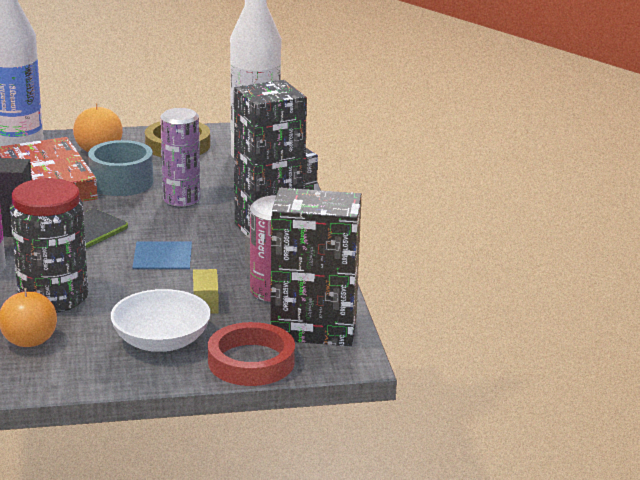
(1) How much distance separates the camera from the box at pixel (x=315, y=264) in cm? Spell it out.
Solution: One hundred fifty-eight centimetres.
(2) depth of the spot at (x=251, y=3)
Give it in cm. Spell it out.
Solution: Two hundred centimetres.
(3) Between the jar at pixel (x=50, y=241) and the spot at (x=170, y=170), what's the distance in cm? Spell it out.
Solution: Thirty-three centimetres.
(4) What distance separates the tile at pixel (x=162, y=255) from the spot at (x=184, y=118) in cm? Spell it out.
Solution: Twenty centimetres.
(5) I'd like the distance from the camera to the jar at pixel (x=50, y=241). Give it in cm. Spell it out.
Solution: One hundred sixty-two centimetres.
